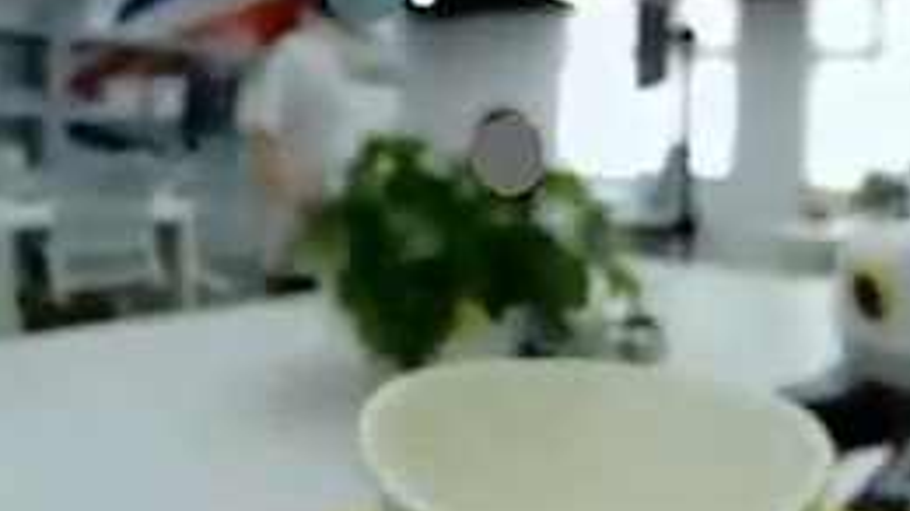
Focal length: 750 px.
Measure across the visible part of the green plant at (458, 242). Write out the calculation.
Physical span ≈ 33.5 cm
Edges: (311, 266), (605, 220)
Apparent span = √((605 − 311)² + (266 − 220)²) = 298 px
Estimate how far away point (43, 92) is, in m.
4.15
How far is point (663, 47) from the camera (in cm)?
215.1
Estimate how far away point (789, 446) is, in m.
0.11
